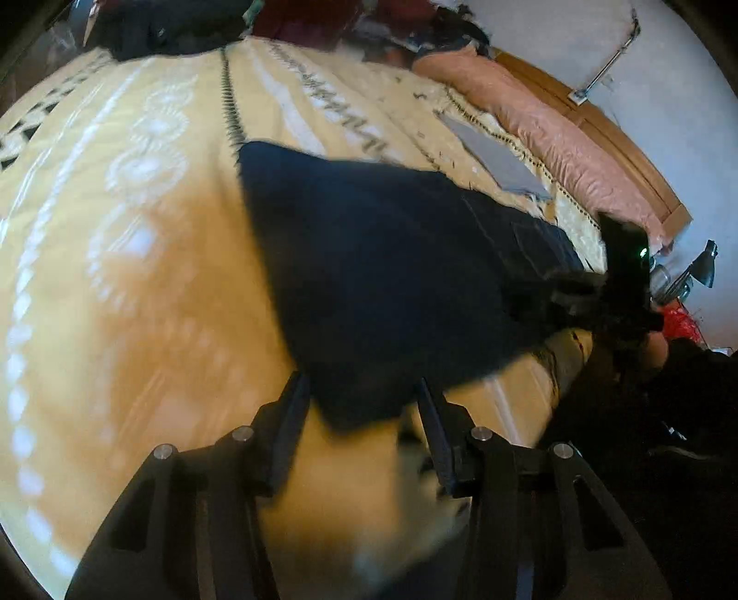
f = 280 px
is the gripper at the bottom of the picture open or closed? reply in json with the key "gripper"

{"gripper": "open"}

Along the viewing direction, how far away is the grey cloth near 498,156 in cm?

72.9 cm

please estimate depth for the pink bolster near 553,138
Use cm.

84.0 cm

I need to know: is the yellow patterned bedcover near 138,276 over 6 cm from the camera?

Yes

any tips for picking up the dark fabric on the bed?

pinch an edge and lift gently

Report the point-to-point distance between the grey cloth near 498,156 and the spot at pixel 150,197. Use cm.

89.1 cm

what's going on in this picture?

a gripper is held over a dark piece of clothing or fabric lying on a bed with a yellow patterned cover, with a second dark device at the right side of the fabric.

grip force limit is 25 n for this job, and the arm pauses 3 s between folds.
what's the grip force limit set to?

the grip force limit is 25 n.

